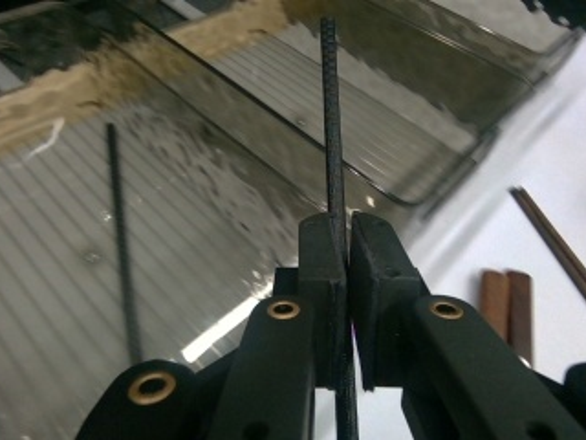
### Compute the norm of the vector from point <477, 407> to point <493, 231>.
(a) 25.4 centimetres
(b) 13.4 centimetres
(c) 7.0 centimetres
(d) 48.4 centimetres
(a)

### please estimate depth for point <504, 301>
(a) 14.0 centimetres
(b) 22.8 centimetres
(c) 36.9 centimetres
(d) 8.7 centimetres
(b)

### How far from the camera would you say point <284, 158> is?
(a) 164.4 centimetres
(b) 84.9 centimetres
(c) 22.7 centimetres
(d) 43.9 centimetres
(c)

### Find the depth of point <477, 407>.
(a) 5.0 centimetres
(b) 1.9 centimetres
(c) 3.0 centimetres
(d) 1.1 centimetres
(a)

